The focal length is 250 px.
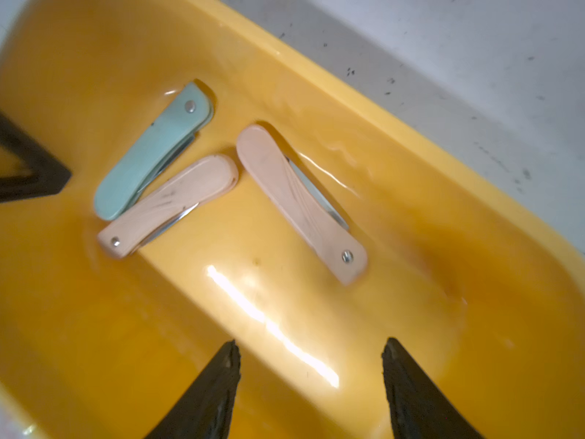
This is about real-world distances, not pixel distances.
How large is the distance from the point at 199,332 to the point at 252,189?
9.1 centimetres

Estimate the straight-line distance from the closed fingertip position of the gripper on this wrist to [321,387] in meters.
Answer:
0.063

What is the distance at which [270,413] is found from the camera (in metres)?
0.148

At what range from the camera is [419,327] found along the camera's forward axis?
0.433 feet

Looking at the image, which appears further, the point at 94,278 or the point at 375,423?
the point at 94,278

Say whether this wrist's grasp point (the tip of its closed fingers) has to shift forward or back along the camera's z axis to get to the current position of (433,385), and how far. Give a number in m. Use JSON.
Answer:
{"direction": "back", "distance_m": 0.027}

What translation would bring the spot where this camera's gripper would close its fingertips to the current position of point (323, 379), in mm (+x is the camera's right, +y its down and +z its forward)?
(12, 37, 47)

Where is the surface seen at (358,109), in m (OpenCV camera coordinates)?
(0.022, -0.034, 0.079)

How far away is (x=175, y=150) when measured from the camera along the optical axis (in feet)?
0.508

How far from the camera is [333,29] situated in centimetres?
15.5

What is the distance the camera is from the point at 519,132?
0.125 m

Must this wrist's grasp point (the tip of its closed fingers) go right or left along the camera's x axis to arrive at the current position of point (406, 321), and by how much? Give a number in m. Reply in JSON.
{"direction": "right", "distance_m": 0.057}

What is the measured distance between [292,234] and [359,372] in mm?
82

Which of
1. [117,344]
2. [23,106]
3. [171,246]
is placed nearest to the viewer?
[23,106]

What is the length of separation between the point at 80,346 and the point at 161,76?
144mm

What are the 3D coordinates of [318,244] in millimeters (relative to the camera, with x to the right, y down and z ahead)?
(15, 13, 136)

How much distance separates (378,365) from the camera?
0.136 meters

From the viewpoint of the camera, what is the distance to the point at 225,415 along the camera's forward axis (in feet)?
0.280

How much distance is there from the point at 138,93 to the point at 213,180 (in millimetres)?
65

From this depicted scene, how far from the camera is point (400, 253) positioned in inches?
5.32

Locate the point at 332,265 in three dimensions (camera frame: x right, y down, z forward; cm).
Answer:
(2.3, 2.4, 13.5)

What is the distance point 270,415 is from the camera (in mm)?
148

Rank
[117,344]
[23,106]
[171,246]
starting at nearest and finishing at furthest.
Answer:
[23,106], [117,344], [171,246]

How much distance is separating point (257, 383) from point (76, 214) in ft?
0.477

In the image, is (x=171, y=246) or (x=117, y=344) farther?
(x=171, y=246)

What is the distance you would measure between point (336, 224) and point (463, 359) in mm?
91
